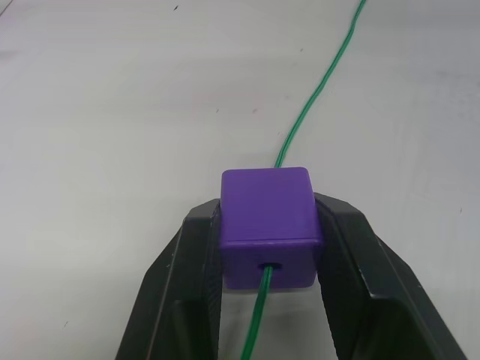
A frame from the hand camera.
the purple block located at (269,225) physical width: 27 millimeters
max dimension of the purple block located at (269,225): 38 millimeters
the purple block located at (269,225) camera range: 82 millimeters
